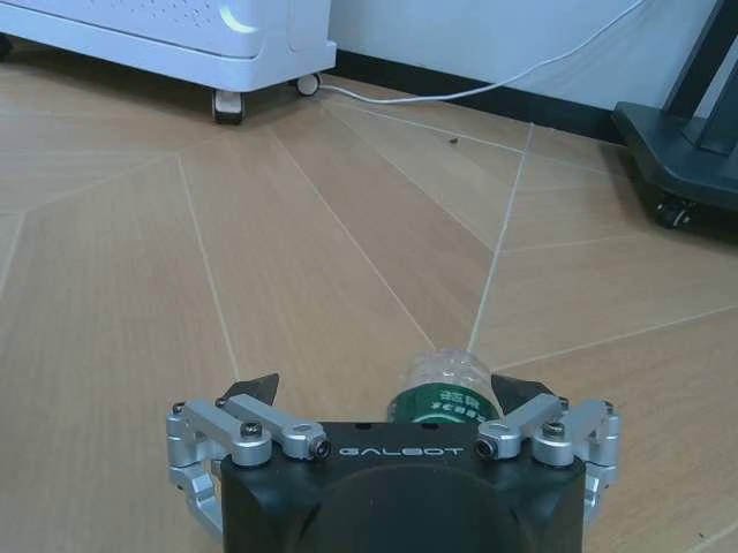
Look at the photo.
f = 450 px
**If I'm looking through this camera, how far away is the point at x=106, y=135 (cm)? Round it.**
58 centimeters

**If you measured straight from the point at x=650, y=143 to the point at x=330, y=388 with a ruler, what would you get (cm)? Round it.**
59 centimeters

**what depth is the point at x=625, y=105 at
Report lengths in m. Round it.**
0.82 meters

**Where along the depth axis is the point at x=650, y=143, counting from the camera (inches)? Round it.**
24 inches

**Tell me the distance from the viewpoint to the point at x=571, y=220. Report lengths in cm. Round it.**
57 centimeters

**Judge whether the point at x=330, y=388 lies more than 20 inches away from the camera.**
no

